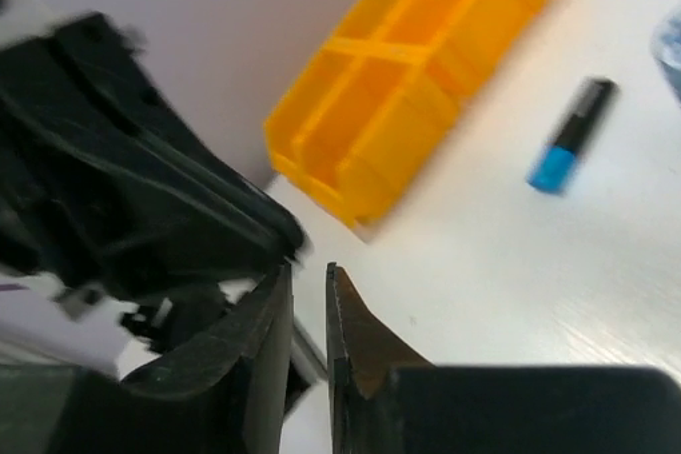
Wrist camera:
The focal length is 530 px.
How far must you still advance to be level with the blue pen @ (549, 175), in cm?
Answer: 20.4 cm
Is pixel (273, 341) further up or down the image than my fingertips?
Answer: down
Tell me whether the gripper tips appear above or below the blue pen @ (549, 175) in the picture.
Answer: below
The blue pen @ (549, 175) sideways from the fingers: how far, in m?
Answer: 0.177 m right
